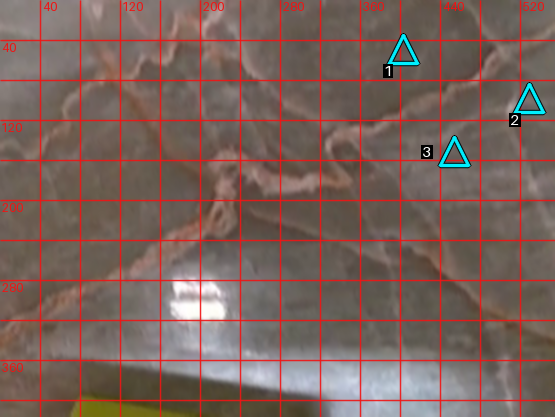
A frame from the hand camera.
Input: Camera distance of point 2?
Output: 7.9 centimeters
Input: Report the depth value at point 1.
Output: 7.7 centimeters
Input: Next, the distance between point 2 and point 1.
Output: 1.3 centimeters
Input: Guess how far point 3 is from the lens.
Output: 8.1 centimeters
